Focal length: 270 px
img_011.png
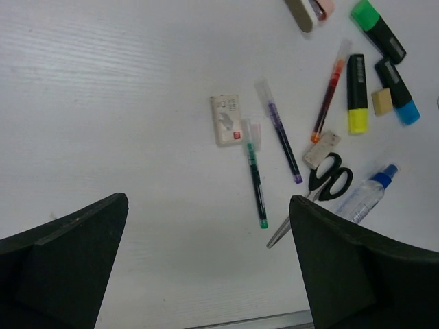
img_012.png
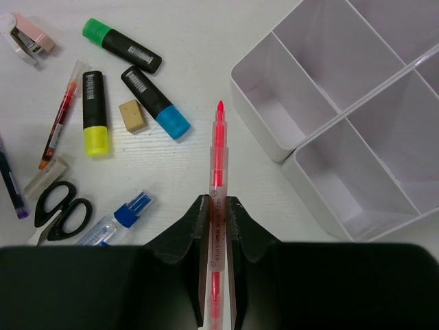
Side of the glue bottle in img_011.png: right.
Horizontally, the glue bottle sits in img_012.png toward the left.
